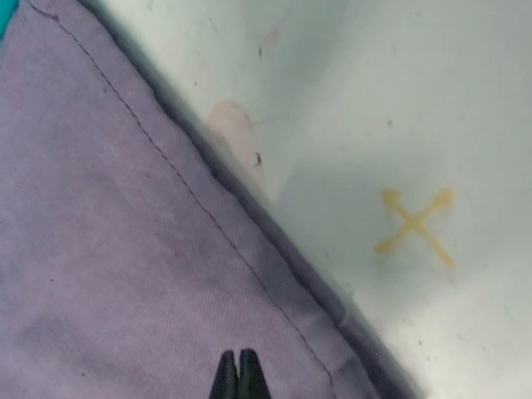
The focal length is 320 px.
- When the fabric located at [88, 269] is dragged toward the photo's centre, which side of it trails, right or left?
- Left.
- If you ran np.flipud on the photo, which side would the fabric located at [88, 269] appear on, right or left?
- Left.
